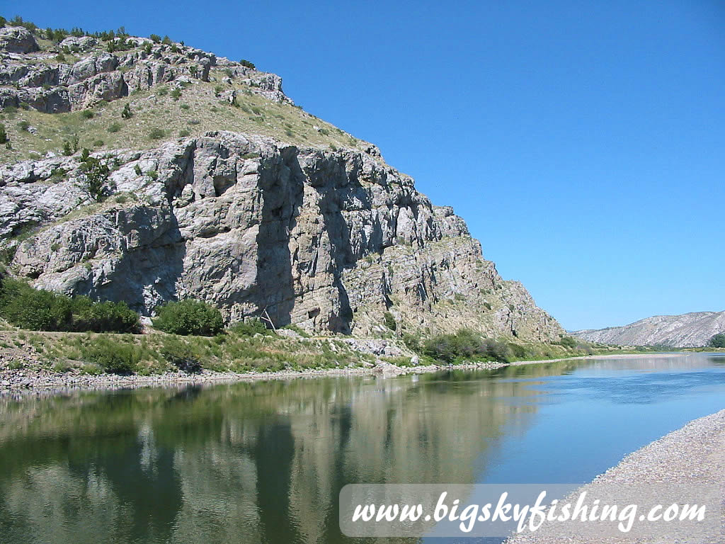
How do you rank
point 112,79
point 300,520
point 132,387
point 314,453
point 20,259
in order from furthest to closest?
point 112,79 → point 20,259 → point 132,387 → point 314,453 → point 300,520

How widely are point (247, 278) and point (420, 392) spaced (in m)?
29.6

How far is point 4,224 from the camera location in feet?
185

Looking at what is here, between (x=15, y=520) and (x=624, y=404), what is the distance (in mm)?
34348

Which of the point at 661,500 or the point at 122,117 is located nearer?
the point at 661,500

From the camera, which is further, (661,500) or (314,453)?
(314,453)

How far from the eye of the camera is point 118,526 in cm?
1331

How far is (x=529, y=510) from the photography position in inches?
563

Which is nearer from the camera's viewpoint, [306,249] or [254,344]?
[254,344]

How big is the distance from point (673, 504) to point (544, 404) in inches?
930

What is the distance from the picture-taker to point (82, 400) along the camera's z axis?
3366 centimetres

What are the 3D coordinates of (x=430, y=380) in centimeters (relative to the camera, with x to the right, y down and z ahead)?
(671, 1060, 5706)

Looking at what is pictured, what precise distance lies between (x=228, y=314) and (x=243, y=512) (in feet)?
171

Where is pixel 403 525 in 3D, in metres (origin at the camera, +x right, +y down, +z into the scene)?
(0.96, 5.86, 13.43)

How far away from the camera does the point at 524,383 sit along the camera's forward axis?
5334cm

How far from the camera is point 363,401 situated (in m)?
37.1

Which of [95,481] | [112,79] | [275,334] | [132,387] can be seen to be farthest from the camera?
[112,79]

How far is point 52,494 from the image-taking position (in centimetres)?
1575

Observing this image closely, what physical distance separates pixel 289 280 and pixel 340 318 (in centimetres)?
900

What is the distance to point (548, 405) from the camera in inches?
1422

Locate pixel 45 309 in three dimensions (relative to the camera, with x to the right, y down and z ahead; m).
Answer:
(-25.07, 2.94, 46.00)

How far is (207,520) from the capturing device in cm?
1382

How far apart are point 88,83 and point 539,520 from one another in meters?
84.0
